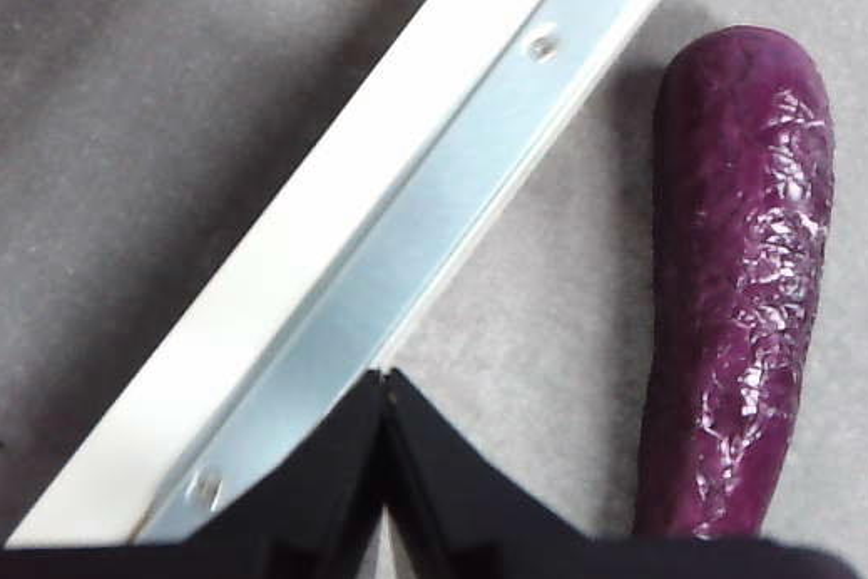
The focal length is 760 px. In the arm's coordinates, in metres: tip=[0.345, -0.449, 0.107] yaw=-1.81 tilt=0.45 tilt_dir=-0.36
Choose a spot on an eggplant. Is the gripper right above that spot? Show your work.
Eggplant: at (738, 273)
Spot straight below the gripper: (368, 372)
Offset right in the picture ≈ 0.091 m
Offset up in the picture ≈ 0.026 m
Picture right, in the arm's axes = (cos(yaw), sin(yaw)) = (cos(-1.81), sin(-1.81)) = (-0.237, -0.972)
Picture up, in the arm's axes = (-sin(yaw), cos(yaw)) = (0.972, -0.237)
Move = offset right × picture right + offset up × picture up = 0.091 × (-0.237, -0.972) + 0.026 × (0.972, -0.237) = (0.004, -0.095) m
New position = tip + move = (0.345, -0.449) + (0.004, -0.095) = (0.349, -0.544) m
Length of the move = √(0.004² + (-0.095)²) = 0.095 m
Lined up (within 0.02 m)? 0.095 ≥ 0.02, so no
